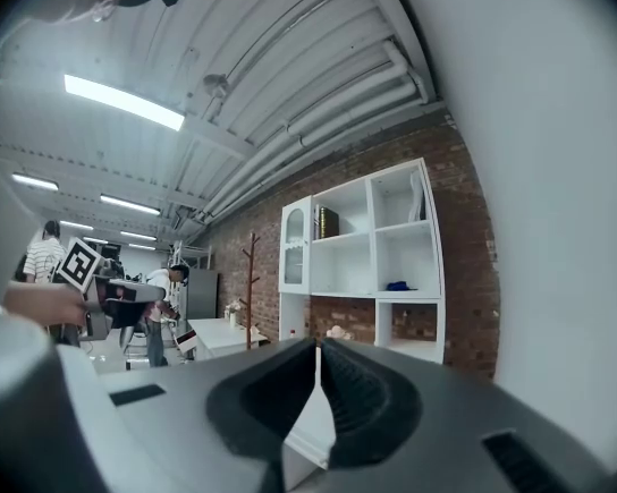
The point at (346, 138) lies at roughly 145 centimetres from the camera.
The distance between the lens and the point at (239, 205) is 280 centimetres.
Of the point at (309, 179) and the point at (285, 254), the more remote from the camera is the point at (309, 179).
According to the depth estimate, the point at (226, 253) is 285 centimetres from the camera.
